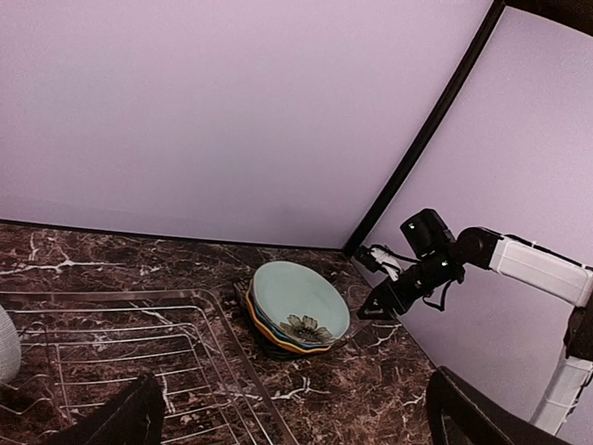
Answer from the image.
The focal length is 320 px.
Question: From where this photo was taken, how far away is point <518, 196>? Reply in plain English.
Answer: Its depth is about 25.1 inches.

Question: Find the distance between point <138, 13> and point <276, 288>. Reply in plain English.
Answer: Roughly 20.6 inches in a straight line.

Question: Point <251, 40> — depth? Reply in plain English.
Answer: Around 19.2 inches.

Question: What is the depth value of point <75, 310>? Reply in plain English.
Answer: 15.2 inches, roughly.

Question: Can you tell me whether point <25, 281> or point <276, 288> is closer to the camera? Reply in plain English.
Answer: Point <25, 281>, I think.

